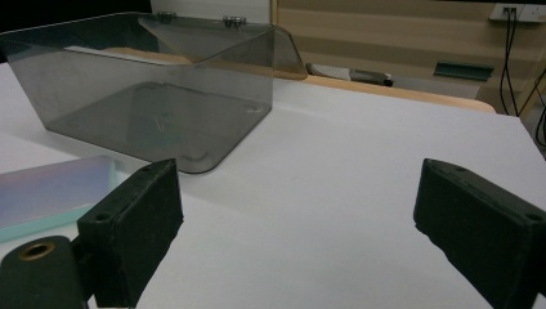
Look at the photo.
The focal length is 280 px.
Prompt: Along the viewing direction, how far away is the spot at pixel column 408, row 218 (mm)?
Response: 208 mm

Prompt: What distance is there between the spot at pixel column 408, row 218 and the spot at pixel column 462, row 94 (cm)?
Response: 142.1 cm

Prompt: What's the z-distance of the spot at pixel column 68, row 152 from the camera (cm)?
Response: 27.3 cm

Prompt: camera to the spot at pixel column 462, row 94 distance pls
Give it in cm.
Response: 132.5 cm

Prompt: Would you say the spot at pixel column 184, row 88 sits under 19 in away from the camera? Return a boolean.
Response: True

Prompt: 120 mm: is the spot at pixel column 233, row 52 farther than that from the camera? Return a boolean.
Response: True

